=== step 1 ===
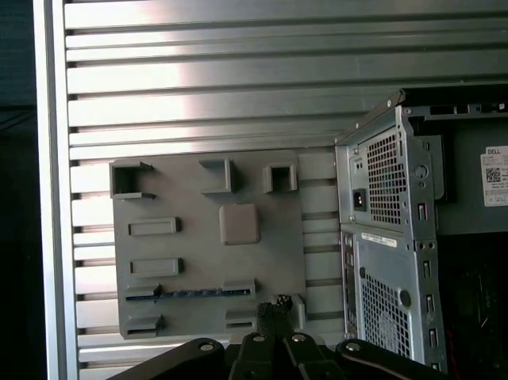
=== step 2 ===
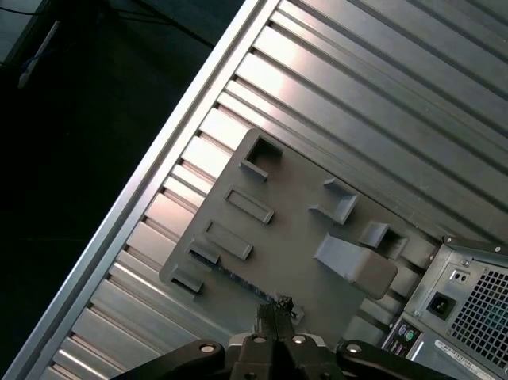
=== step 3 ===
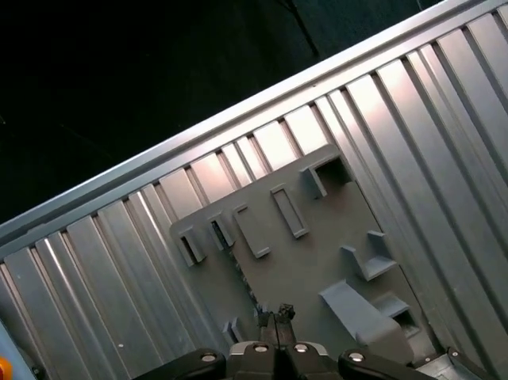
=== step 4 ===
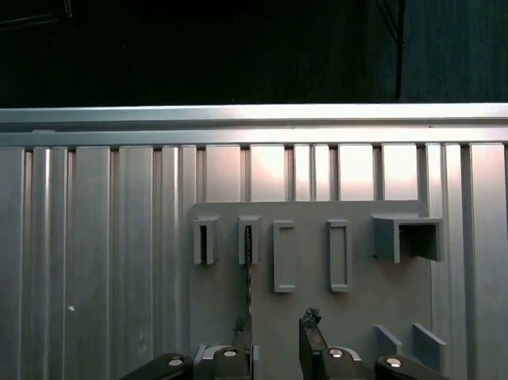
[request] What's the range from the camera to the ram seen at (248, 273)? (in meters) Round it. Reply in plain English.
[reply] 0.26 metres from the camera.
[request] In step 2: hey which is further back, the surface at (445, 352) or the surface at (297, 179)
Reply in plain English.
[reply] I think the surface at (297, 179).
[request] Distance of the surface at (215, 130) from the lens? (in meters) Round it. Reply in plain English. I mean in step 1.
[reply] Somewhere near 0.38 metres.
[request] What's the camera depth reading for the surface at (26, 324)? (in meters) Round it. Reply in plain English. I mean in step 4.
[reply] Looks like 0.28 metres.
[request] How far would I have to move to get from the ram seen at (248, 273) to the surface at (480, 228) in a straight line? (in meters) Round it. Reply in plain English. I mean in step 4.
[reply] My estimate is 0.21 metres.
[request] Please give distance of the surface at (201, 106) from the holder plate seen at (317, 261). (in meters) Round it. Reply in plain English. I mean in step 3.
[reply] Just about 0.97 metres.
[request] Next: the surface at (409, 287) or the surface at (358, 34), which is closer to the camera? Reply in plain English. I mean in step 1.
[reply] It's the surface at (409, 287).
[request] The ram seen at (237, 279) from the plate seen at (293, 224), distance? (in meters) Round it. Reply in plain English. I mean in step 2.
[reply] Best guess: 0.09 metres.
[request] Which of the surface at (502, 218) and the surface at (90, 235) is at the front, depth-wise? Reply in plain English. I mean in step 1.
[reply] The surface at (502, 218) is the nearer one.
